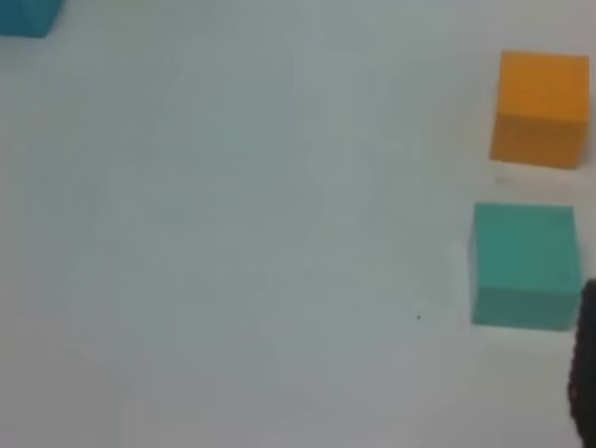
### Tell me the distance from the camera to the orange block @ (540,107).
about 38.9 cm

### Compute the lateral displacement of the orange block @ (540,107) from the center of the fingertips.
right: 14.4 cm

